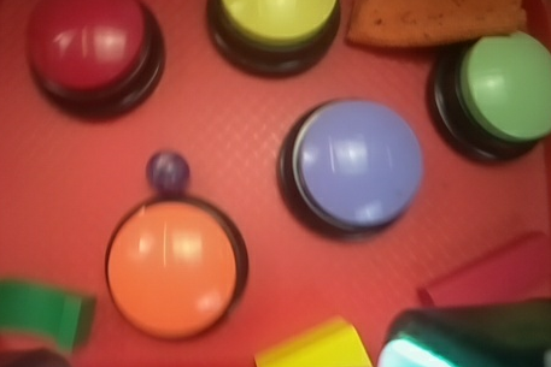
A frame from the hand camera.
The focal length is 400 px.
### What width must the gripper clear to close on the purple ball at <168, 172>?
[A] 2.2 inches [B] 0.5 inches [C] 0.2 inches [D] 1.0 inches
D

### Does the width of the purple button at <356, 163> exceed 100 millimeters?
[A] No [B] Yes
A

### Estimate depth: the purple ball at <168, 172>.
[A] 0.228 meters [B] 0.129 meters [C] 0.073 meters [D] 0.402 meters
A

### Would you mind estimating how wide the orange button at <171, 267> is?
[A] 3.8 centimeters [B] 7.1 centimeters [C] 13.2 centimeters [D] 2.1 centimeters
B

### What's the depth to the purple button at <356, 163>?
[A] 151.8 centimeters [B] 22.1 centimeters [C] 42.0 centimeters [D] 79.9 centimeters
B

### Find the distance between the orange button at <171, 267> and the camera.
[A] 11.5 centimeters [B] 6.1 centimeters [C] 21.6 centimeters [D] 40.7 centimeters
C

